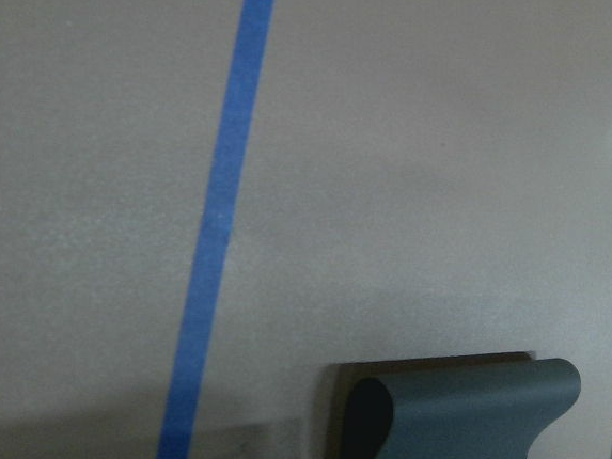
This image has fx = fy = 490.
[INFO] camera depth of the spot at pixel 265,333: 162mm
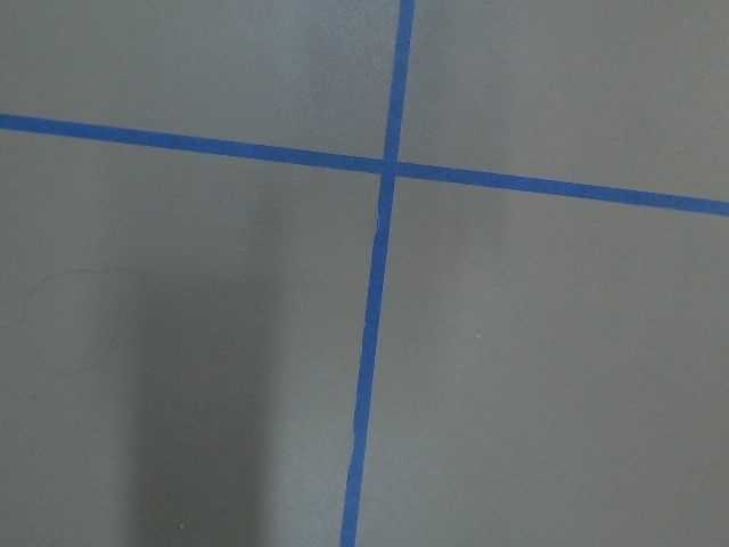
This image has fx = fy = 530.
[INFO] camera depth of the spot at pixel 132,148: 356mm
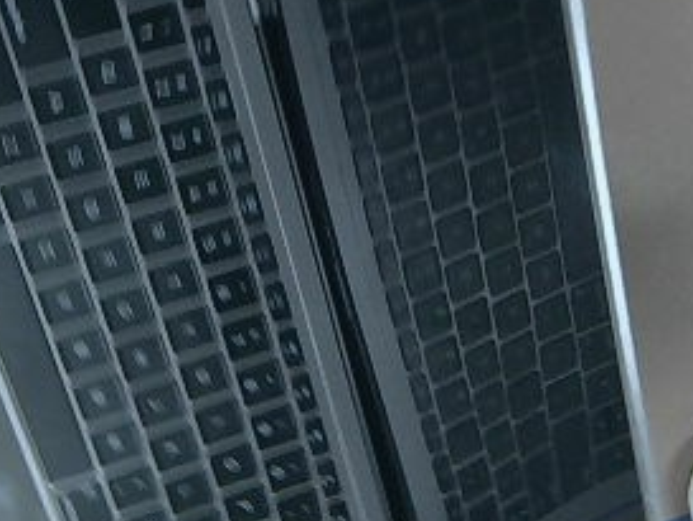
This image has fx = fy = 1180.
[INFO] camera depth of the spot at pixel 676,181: 421mm
